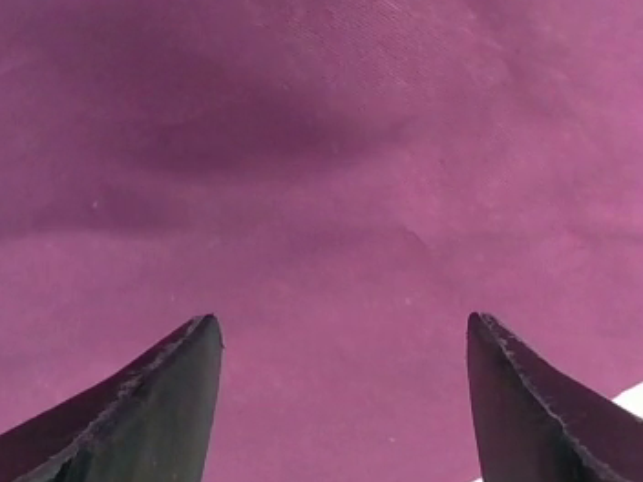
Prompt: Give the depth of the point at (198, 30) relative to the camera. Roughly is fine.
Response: 0.14 m or so.

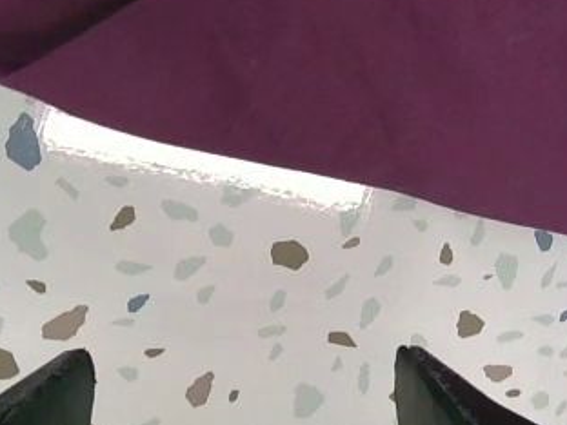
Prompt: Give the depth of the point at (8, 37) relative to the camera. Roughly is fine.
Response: 0.25 m or so.

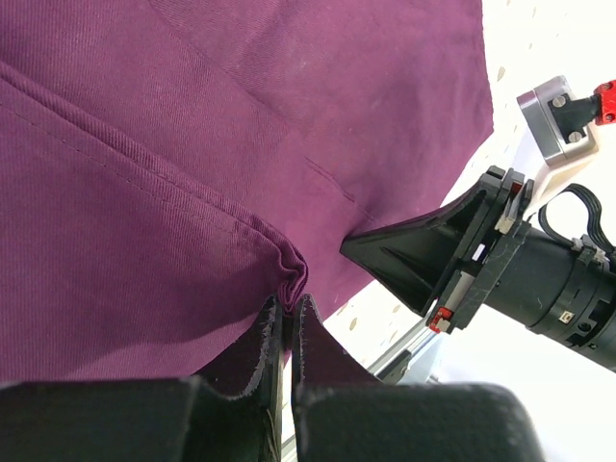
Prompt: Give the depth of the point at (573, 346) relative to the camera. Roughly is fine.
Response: 0.21 m or so.

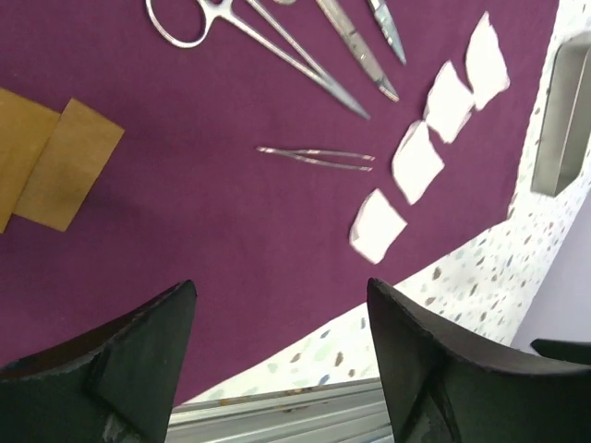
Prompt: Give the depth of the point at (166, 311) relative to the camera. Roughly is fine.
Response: 0.11 m or so.

